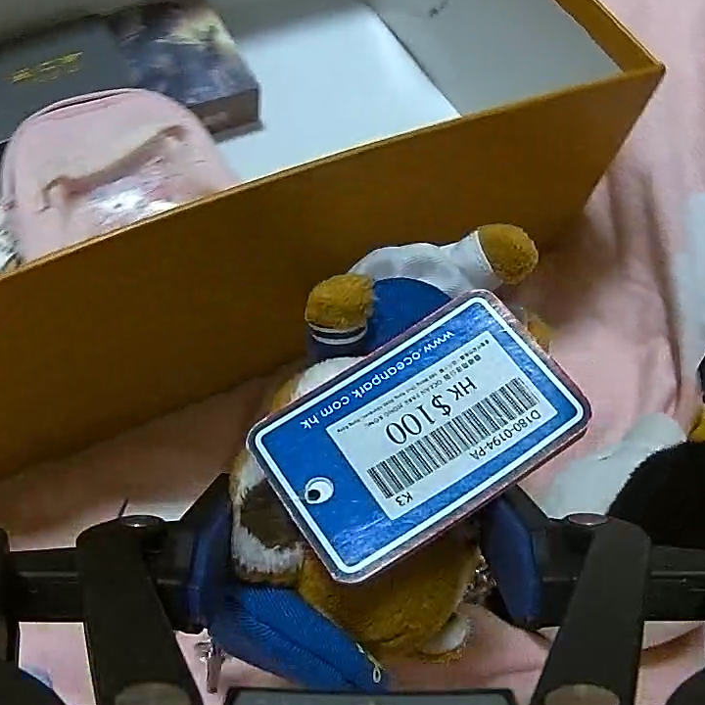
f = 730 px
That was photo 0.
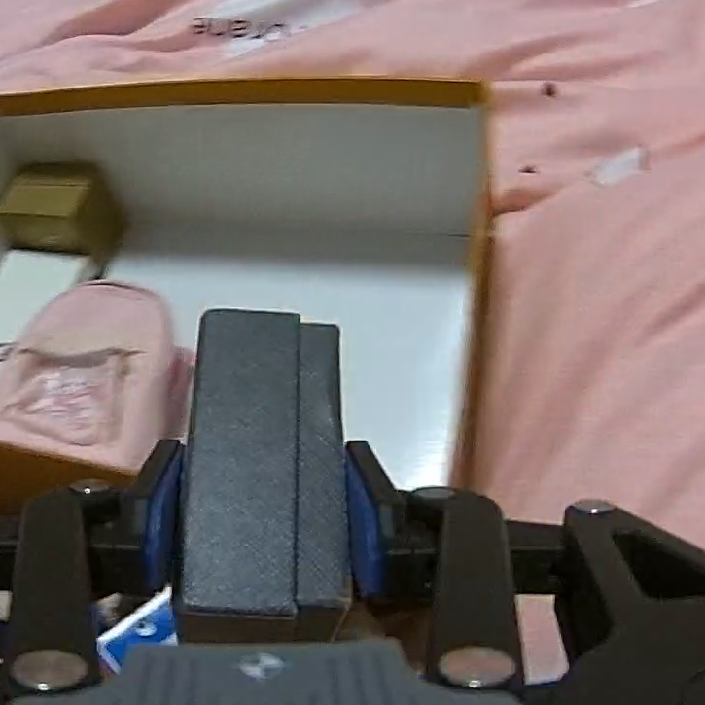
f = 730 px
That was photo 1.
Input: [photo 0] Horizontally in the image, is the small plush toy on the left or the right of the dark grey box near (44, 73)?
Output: Right.
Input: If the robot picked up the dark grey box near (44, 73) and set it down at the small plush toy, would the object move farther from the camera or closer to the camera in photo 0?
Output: Closer.
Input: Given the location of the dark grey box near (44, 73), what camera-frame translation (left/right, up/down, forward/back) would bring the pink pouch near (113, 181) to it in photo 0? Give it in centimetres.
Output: Left: 5.8cm, then up: 6.2cm, then forward: 5.3cm.
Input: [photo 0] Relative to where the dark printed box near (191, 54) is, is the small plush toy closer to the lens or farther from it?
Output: Closer.
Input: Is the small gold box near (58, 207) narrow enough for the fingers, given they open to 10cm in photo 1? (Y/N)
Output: Y.
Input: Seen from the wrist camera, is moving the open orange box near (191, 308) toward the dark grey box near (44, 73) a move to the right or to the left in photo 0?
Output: Left.
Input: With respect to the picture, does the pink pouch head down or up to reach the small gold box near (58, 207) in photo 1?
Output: Up.
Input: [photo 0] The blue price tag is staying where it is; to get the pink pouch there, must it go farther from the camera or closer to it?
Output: Closer.
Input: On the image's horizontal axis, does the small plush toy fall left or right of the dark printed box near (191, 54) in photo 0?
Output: Right.
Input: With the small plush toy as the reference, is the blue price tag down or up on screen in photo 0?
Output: Up.
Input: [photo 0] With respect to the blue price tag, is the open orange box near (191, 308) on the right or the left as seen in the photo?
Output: Left.
